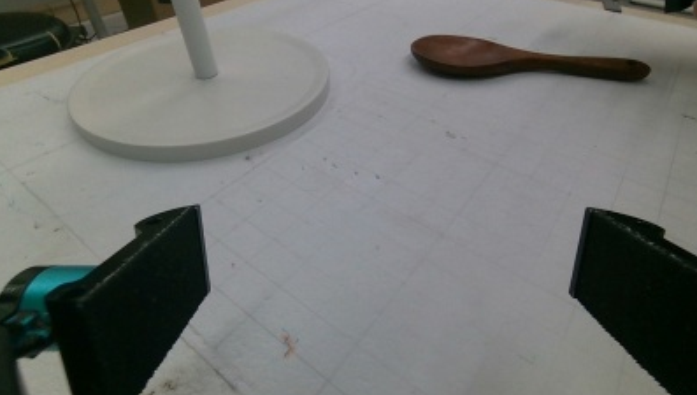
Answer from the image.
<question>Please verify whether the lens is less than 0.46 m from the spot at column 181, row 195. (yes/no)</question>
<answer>Yes</answer>
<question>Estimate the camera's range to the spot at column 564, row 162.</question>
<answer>Depth: 25.9 cm.</answer>
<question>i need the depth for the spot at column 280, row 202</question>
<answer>Close to 22.8 cm.</answer>
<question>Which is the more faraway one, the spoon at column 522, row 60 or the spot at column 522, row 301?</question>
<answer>The more distant is the spoon at column 522, row 60.</answer>
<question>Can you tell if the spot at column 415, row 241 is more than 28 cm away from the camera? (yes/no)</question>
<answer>No</answer>
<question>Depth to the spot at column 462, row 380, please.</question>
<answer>Its depth is about 15.3 cm.</answer>
